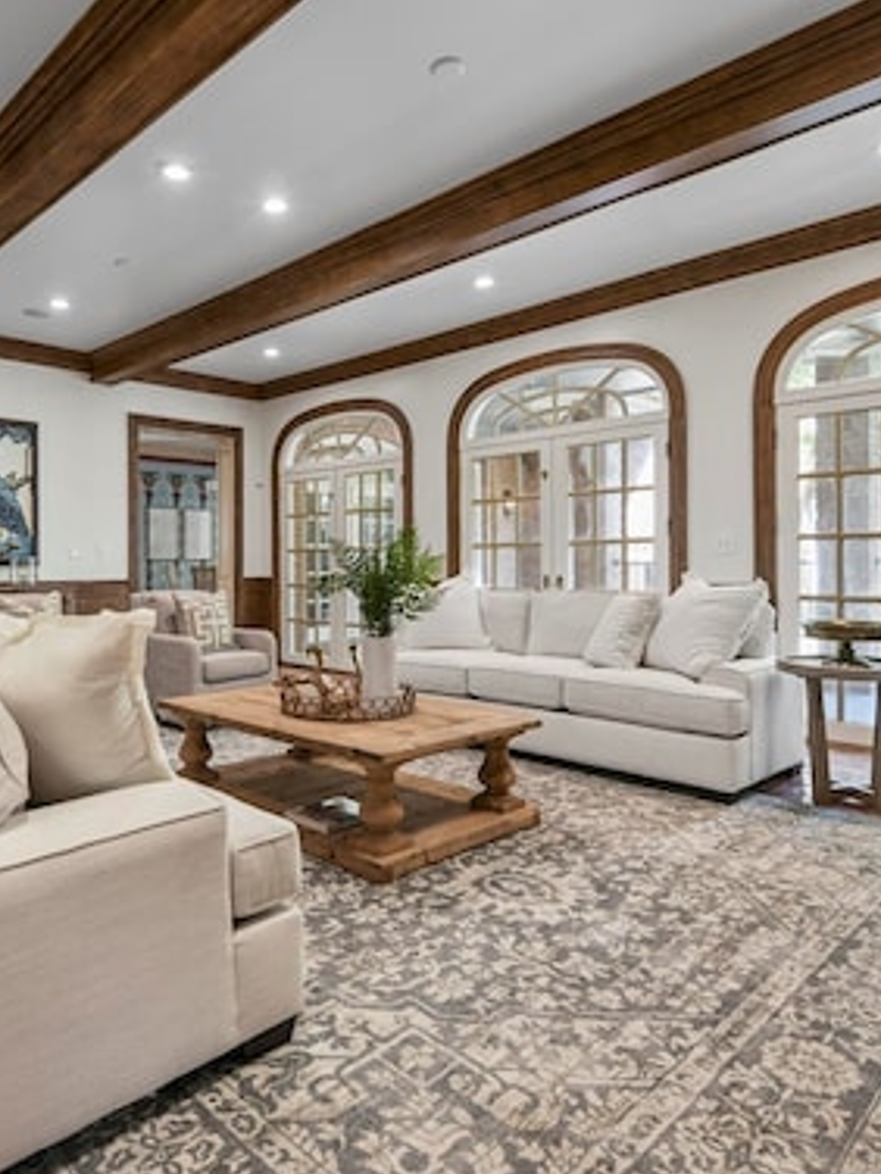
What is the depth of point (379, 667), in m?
3.46
